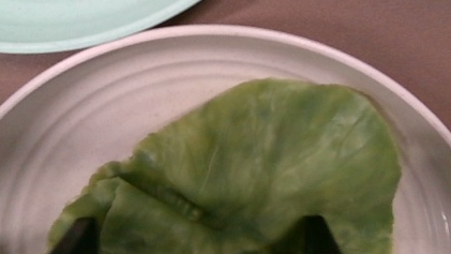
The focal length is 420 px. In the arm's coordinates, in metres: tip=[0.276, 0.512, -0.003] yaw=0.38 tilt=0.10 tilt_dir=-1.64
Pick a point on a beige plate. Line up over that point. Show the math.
Beige plate: pixel (12, 138)
Going straight down, the gripper lands at: (201, 227)
Offset right in the picture ≈ -0.058 m
Offset up in the picture ≈ 0.046 m
Picture right, in the arm's axes = (cos(yaw), sin(yaw)) = (cos(0.38), sin(0.38)) = (0.929, 0.371)
Picture up, in the arm's axes = (-sin(yaw), cos(yaw)) = (-0.371, 0.929)
Move = offset right × picture right + offset up × picture up = -0.058 × (0.929, 0.371) + 0.046 × (-0.371, 0.929) = (-0.071, 0.021) m
New position = tip + move = (0.276, 0.512) + (-0.071, 0.021) = (0.205, 0.533) m
Length of the move = √((-0.071)² + 0.021²) = 0.074 m
Lined up before moving (within 0.02 m)? 0.074 ≥ 0.02, so no
